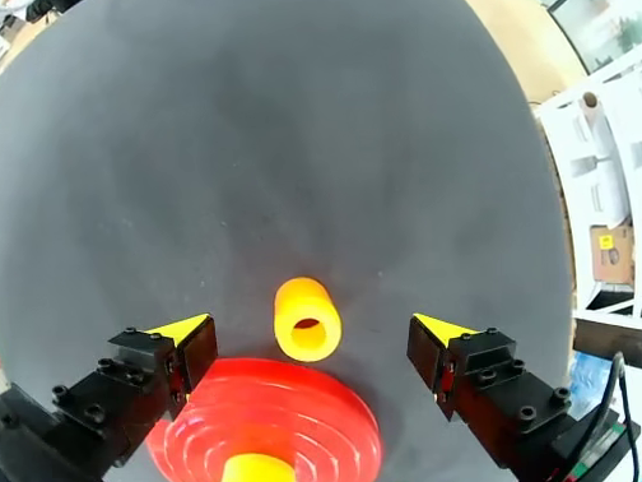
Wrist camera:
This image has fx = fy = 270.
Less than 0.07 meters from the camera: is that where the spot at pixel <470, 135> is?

No

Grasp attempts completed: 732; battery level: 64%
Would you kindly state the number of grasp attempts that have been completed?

A total of 732 grasp attempts have been completed.

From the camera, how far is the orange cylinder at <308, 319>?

~0.115 meters

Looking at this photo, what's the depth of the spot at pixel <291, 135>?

~0.158 meters

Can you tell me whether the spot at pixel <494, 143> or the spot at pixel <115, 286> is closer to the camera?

The spot at pixel <115, 286>

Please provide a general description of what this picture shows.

Two black gripper fingers with yellow tips are positioned over a dark grey table that holds a hollow yellow-orange cylinder and a round red object with a yellow centre.

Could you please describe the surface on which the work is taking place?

The surface is a smooth, dark grey tabletop.

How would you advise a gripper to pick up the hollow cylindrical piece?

Grip it gently by its outer sides.

